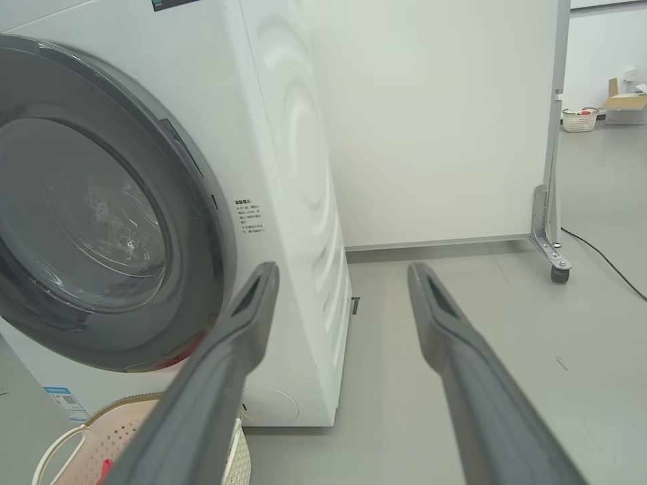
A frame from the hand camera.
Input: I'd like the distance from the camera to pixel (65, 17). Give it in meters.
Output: 0.346 m
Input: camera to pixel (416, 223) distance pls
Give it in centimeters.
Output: 111.0 cm
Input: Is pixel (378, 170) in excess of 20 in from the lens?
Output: yep
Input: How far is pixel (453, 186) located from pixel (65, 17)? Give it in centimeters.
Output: 95.8 cm
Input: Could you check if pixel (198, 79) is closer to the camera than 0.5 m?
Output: yep
